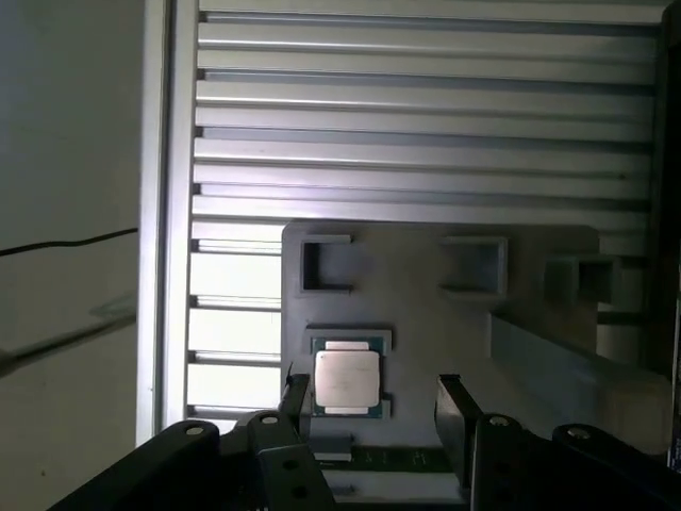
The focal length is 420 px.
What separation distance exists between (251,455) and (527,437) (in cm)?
7.0

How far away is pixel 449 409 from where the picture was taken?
0.136 metres

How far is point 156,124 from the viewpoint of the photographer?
292mm

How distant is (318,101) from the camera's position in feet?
0.954

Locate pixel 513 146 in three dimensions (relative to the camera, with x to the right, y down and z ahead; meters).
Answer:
(0.119, -0.079, 0.290)

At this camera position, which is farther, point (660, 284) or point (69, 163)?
point (69, 163)

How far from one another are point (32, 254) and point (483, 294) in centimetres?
127.6

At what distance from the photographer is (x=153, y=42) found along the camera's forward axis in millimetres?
290

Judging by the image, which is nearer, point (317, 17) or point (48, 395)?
point (317, 17)

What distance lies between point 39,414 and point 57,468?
16.4cm

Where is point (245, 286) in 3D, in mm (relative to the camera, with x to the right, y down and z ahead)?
(-68, 19, 296)

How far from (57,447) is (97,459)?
0.115 metres

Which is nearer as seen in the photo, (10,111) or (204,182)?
(204,182)

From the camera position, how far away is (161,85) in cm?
29.1

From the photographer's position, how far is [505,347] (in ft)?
0.848

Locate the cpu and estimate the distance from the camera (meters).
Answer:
[346,379], 0.276 meters

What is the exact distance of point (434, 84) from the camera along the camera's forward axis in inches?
11.37

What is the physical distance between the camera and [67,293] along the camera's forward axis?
3.709ft
